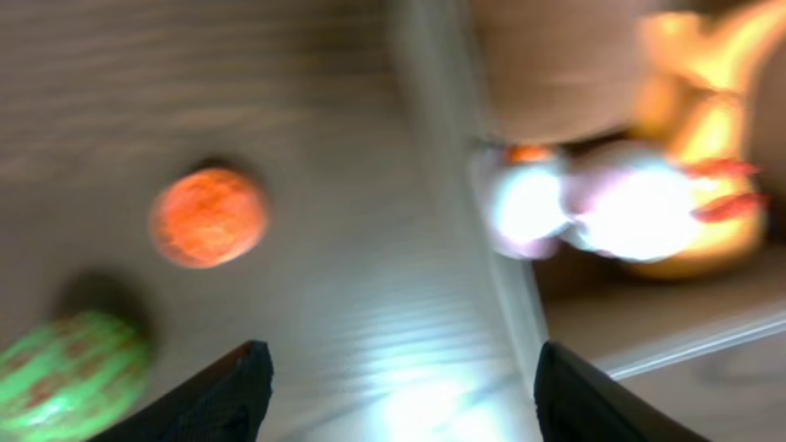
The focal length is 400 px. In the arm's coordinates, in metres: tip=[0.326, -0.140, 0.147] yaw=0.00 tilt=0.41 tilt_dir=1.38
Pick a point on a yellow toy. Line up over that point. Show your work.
Yellow toy: pixel (708, 55)
Spot straight below the gripper: (373, 261)
Offset right in the picture ≈ 0.158 m
Offset up in the picture ≈ 0.110 m
Picture right, in the arm's axes = (cos(yaw), sin(yaw)) = (cos(0.00), sin(0.00)) = (1.000, 0.000)
Picture up, in the arm's axes = (-sin(yaw), cos(yaw)) = (0.000, 1.000)
Move = offset right × picture right + offset up × picture up = 0.158 × (1.000, 0.000) + 0.110 × (0.000, 1.000) = (0.158, 0.110) m
Target = tip + move = (0.326, -0.140) + (0.158, 0.110) = (0.484, -0.030) m
Length of the move = √(0.158² + 0.110²) = 0.193 m
Lined up before moving (within 0.02 m)? 0.193 ≥ 0.02, so no
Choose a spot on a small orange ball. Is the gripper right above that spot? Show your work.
Small orange ball: pixel (211, 220)
Spot straight below the gripper: (373, 261)
Offset right in the picture ≈ -0.090 m
Offset up in the picture ≈ 0.027 m
Picture right, in the arm's axes = (cos(yaw), sin(yaw)) = (cos(0.00), sin(0.00)) = (1.000, 0.000)
Picture up, in the arm's axes = (-sin(yaw), cos(yaw)) = (0.000, 1.000)
Move = offset right × picture right + offset up × picture up = -0.090 × (1.000, 0.000) + 0.027 × (0.000, 1.000) = (-0.090, 0.027) m
Target = tip + move = (0.326, -0.140) + (-0.090, 0.027) = (0.236, -0.113) m
Length of the move = √((-0.090)² + 0.027²) = 0.094 m
Lined up (within 0.02 m)? 0.094 ≥ 0.02, so no
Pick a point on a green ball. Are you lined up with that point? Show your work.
Green ball: pixel (75, 367)
Spot straight below the gripper: (373, 261)
Offset right in the picture ≈ -0.145 m
Offset up in the picture ≈ -0.042 m
Picture right, in the arm's axes = (cos(yaw), sin(yaw)) = (cos(0.00), sin(0.00)) = (1.000, 0.000)
Picture up, in the arm's axes = (-sin(yaw), cos(yaw)) = (0.000, 1.000)
Move = offset right × picture right + offset up × picture up = -0.145 × (1.000, 0.000) + (-0.042) × (0.000, 1.000) = (-0.145, -0.042) m
Target = tip + move = (0.326, -0.140) + (-0.145, -0.042) = (0.181, -0.182) m
Length of the move = √((-0.145)² + (-0.042)²) = 0.151 m
Lined up (within 0.02 m)? 0.151 ≥ 0.02, so no
